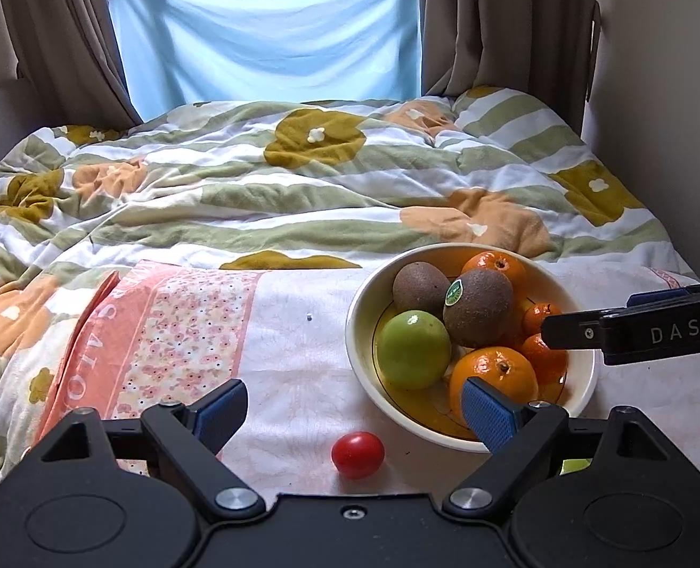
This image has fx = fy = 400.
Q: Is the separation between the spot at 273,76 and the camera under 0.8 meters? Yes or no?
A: no
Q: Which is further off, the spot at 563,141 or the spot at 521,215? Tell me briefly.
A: Looks like the spot at 563,141.
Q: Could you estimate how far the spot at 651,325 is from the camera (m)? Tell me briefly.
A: The spot at 651,325 sits about 0.130 meters away.
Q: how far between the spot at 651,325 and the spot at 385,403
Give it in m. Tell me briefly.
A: Roughly 0.168 meters.
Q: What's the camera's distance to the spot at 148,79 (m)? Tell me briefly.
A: The depth is 1.308 meters.
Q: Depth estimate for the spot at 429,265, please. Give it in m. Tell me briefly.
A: Depth: 0.333 meters.
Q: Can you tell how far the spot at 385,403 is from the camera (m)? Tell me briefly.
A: About 0.248 meters.
